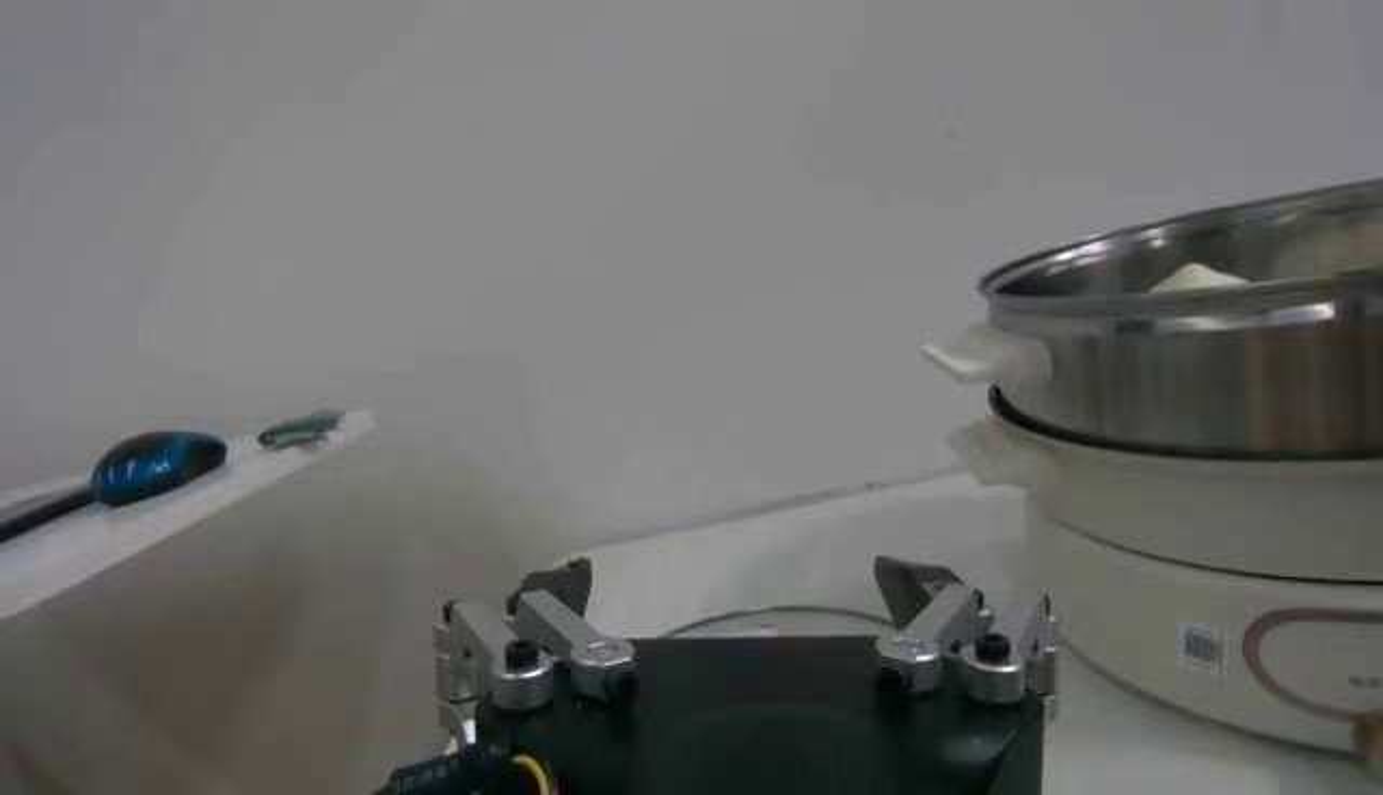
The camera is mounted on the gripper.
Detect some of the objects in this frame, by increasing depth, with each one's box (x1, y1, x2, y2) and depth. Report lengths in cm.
1. stainless steel steamer pot: [925, 179, 1383, 458], 27.0 cm
2. white electric cooker: [925, 181, 1383, 763], 29.8 cm
3. white shelf: [583, 475, 1383, 795], 35.3 cm
4. white shelf: [0, 410, 374, 620], 37.2 cm
5. blue spoon: [0, 432, 227, 542], 45.9 cm
6. green object: [257, 410, 344, 452], 57.8 cm

